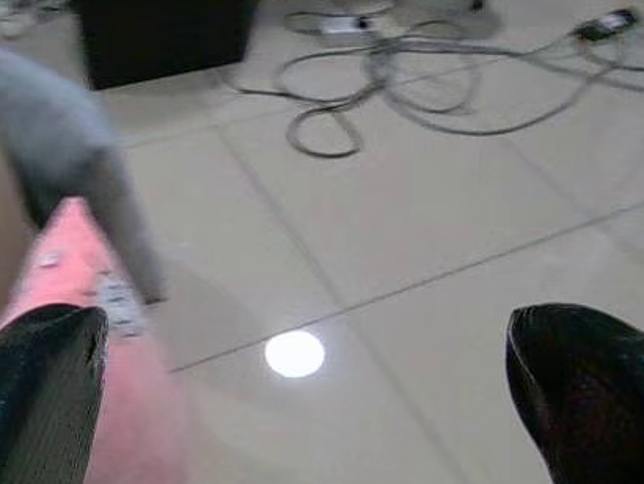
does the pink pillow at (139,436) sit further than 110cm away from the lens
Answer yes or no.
no
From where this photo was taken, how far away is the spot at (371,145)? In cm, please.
roughly 134cm
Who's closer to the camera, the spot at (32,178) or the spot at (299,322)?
the spot at (32,178)
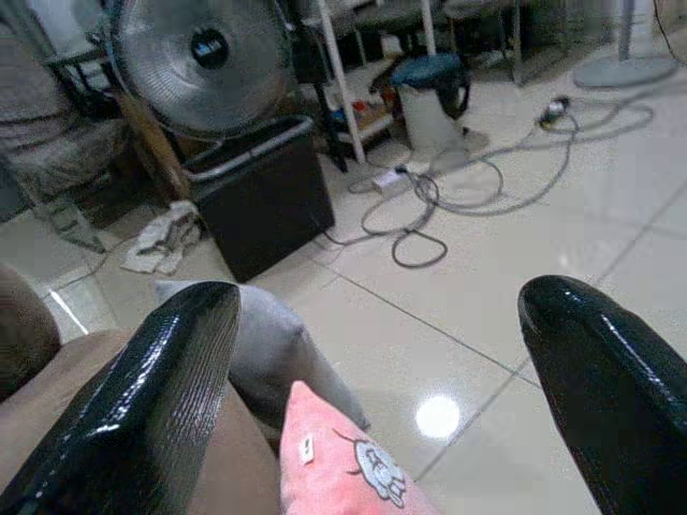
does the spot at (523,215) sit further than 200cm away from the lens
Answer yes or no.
no
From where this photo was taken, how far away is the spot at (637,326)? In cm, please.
roughly 7cm
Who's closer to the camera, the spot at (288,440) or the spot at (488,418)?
the spot at (288,440)
